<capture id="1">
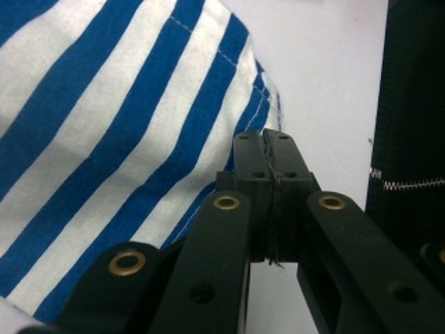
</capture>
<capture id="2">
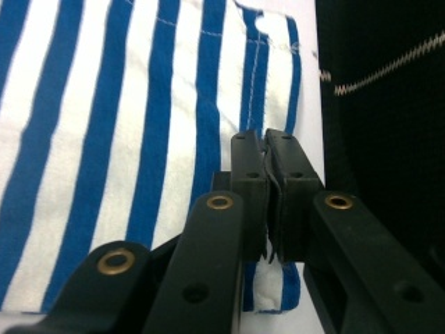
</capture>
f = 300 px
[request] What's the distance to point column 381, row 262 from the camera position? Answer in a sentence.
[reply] It's about 5.7 cm away.
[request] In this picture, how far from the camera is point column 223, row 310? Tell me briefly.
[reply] Roughly 4.9 cm from the viewpoint.
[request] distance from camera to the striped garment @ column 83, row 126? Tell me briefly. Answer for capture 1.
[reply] Estimated at 11.4 cm.
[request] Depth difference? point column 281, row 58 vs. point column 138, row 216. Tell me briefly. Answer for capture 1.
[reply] Something like 4.3 cm.
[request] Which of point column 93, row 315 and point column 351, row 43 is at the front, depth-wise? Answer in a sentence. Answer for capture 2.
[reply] That's point column 93, row 315.
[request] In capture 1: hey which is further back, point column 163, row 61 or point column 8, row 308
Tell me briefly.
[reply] Farther: point column 163, row 61
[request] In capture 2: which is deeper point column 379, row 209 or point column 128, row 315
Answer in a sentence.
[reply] I think point column 379, row 209.
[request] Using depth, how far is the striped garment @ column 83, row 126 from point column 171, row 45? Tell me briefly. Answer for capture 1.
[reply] ~5.0 cm
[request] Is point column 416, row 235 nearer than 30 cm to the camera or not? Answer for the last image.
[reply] Yes.
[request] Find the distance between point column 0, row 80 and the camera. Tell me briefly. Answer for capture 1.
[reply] Somewhere near 11.2 cm.
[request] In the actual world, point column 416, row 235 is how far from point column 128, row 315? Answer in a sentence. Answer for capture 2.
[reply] I get 15.6 cm.
